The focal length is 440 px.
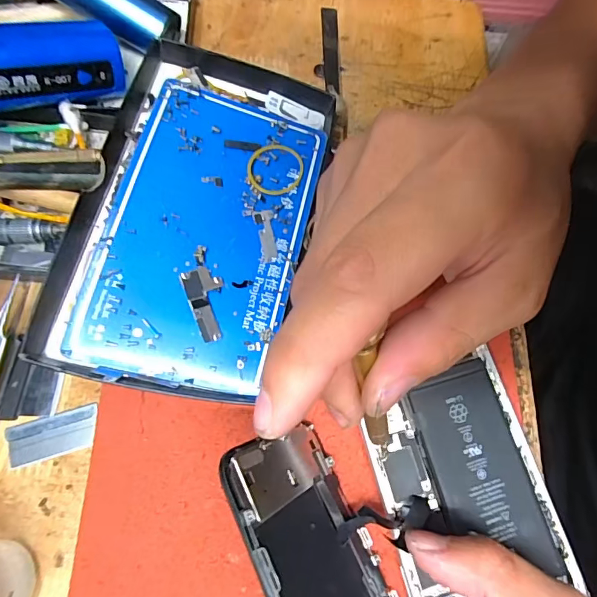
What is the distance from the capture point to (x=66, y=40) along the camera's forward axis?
24.1 centimetres

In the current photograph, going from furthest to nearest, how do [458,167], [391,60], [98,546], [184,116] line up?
[391,60] > [184,116] > [98,546] > [458,167]

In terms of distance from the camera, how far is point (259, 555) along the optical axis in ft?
0.464

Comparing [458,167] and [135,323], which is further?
[135,323]

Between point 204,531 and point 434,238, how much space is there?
0.170m

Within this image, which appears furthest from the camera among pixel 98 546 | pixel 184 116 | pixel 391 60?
pixel 391 60

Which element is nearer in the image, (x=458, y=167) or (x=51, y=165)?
(x=458, y=167)

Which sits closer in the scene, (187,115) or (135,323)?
(135,323)

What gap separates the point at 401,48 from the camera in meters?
0.298

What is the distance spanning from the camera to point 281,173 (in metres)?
0.236

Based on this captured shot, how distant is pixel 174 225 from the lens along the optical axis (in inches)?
8.57

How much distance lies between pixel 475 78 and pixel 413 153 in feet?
0.751

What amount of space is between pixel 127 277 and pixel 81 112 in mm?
113

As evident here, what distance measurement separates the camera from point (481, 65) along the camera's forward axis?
294 mm

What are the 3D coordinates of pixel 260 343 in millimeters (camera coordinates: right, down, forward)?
(-18, 21, 216)

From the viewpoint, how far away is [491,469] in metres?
0.202

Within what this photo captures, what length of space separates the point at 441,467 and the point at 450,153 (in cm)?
15.6

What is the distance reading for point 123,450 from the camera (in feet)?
0.693

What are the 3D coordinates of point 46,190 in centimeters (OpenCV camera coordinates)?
(-12.7, -5.6, 23.8)

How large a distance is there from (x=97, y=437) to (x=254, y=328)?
0.280 feet

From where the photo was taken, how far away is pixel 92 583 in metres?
0.195

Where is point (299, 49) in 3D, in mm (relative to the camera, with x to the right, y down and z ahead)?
(1, -169, 295)
